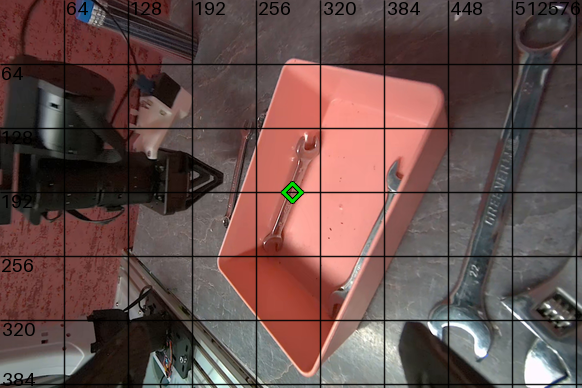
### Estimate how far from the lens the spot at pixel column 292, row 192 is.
34.7 centimetres.

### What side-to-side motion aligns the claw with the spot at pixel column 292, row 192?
Right by 2.6 centimetres.

